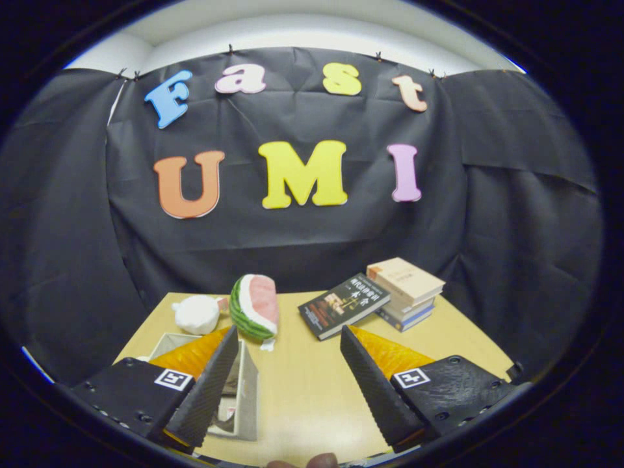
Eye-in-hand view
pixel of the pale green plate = pale green plate not visible
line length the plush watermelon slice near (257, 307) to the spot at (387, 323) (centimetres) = 41.1
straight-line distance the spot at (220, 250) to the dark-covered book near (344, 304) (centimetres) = 56.3
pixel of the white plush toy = (196, 314)
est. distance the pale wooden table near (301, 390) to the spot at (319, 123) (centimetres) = 103.5
